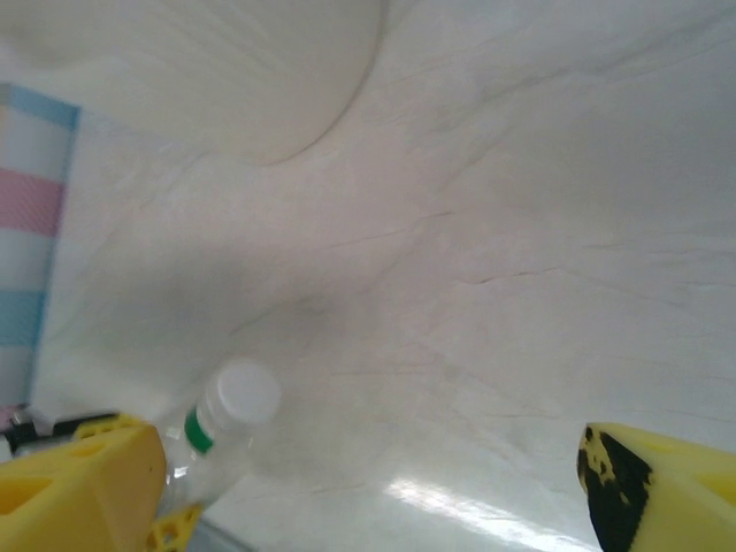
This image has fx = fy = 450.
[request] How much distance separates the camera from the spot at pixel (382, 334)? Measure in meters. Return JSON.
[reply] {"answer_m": 0.323}
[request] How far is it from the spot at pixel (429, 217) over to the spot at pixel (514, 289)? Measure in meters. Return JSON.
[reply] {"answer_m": 0.078}
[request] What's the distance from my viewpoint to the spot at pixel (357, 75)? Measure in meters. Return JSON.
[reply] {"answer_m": 0.351}
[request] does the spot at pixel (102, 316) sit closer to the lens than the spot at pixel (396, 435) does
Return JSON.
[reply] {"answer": false}
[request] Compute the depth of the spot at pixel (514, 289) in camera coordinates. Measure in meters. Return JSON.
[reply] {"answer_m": 0.274}
